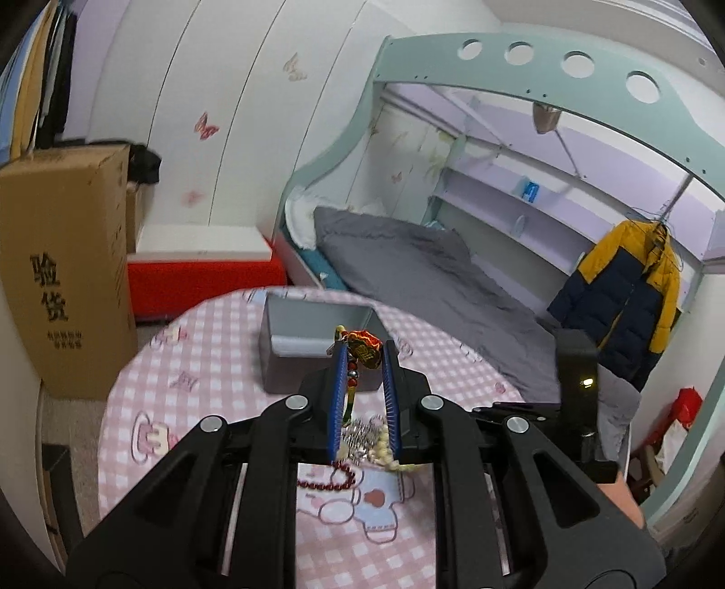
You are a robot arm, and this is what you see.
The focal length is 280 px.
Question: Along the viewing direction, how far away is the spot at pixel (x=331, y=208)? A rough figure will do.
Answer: 137 cm

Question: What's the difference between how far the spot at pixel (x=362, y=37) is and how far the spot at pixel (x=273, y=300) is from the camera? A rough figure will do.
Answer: 78 cm

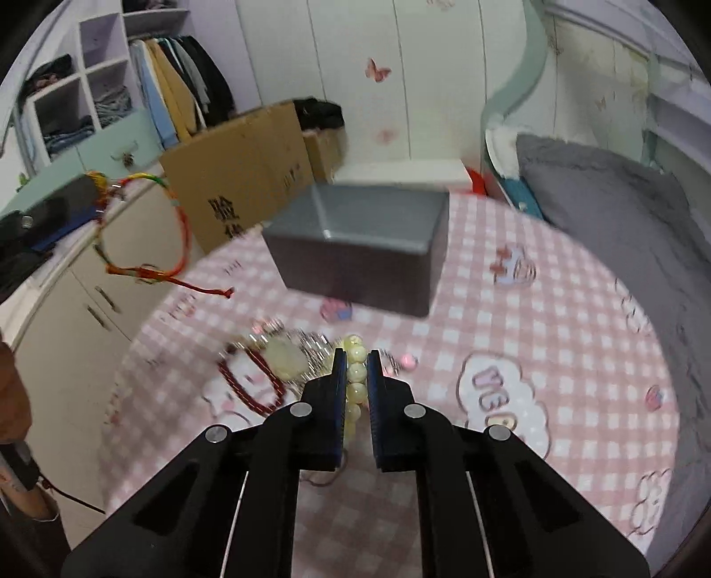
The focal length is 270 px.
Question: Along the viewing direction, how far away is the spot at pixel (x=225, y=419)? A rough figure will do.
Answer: 17 cm

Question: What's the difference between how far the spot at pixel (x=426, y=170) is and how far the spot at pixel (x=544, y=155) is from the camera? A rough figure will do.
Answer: 35 cm

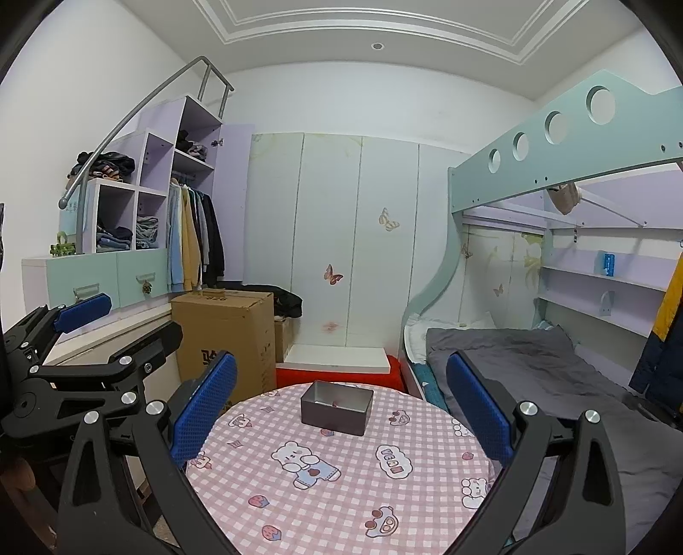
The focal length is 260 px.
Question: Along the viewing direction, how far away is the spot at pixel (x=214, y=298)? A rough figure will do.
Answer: 114 cm

